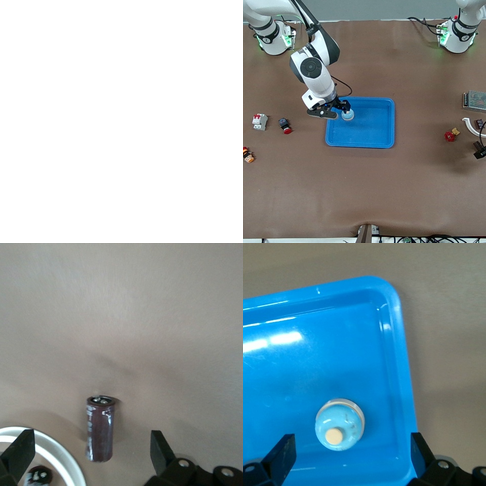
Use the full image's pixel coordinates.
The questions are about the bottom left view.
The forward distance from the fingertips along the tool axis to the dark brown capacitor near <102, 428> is 1.1in.
